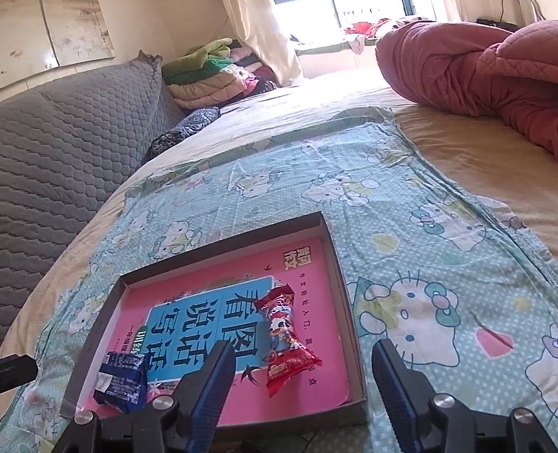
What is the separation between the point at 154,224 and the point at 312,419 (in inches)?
19.84

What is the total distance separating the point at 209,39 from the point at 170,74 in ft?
2.901

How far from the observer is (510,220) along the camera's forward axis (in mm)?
253

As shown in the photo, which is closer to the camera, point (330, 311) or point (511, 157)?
point (330, 311)

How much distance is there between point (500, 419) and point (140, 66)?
6.489 ft

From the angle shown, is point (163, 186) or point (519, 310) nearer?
point (519, 310)

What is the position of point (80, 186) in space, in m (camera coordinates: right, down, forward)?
(-0.689, -0.165, 0.820)

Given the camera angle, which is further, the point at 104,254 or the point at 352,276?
the point at 104,254

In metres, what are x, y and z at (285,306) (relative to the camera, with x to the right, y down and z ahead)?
(0.005, 0.065, 0.229)

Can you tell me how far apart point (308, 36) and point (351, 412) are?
3.372m

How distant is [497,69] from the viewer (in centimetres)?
38.1

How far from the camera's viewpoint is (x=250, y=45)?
2.159 metres

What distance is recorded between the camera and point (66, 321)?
0.373 meters

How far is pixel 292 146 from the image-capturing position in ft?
2.088

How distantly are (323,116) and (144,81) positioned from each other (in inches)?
48.07

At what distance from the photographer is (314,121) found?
2.487 feet

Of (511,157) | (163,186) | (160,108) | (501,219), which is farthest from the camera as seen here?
(160,108)

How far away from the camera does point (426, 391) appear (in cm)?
7.0

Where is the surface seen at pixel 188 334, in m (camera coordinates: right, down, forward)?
(-0.095, 0.107, 0.269)

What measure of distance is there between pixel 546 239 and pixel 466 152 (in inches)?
9.78

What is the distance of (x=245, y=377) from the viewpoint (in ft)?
0.678

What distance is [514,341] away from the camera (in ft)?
0.501

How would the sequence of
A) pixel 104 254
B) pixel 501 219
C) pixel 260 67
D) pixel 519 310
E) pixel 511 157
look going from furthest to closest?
pixel 260 67 > pixel 104 254 > pixel 511 157 > pixel 501 219 > pixel 519 310
